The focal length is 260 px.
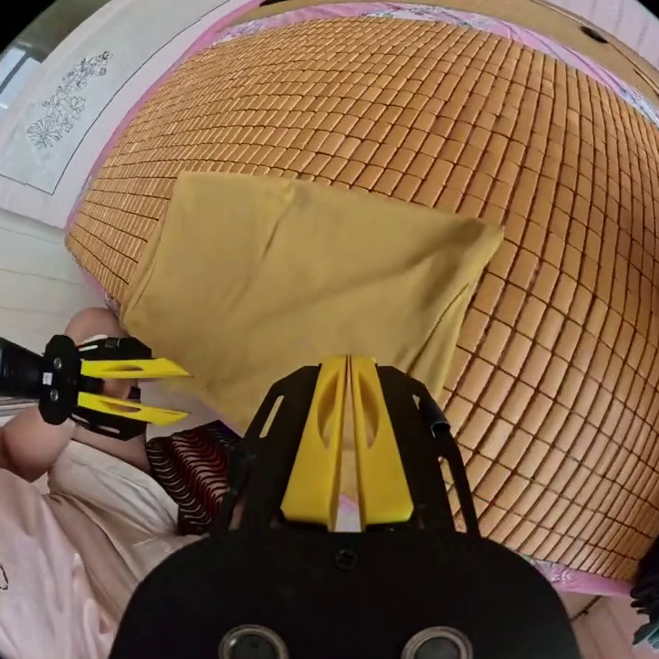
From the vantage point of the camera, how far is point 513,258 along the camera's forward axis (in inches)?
8.76

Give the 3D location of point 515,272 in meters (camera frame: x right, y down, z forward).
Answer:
(0.189, -0.063, 0.220)

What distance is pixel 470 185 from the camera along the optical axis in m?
0.247

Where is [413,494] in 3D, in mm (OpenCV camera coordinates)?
(22, 43, 56)

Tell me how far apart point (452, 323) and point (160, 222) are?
0.492 m

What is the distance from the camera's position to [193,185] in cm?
36.2

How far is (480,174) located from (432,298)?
0.573 ft

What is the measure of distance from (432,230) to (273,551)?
28.8 centimetres

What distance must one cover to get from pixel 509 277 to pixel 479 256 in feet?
0.125

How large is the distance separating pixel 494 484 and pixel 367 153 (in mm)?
417

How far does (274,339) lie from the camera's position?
289mm

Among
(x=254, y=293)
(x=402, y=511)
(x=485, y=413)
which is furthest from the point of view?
(x=254, y=293)

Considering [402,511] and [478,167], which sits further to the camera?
[478,167]

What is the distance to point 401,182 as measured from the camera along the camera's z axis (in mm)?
272

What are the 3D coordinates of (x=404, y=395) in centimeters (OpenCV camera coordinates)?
(2.8, 2.4, 9.0)

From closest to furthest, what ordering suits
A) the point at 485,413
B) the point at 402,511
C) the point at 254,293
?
the point at 402,511, the point at 485,413, the point at 254,293

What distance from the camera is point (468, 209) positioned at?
9.59 inches

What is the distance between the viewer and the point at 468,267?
235mm

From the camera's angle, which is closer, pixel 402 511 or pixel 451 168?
pixel 402 511

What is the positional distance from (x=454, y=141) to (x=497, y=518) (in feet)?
1.493

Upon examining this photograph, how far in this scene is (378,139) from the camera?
29.0 cm

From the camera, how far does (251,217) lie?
32.4 centimetres
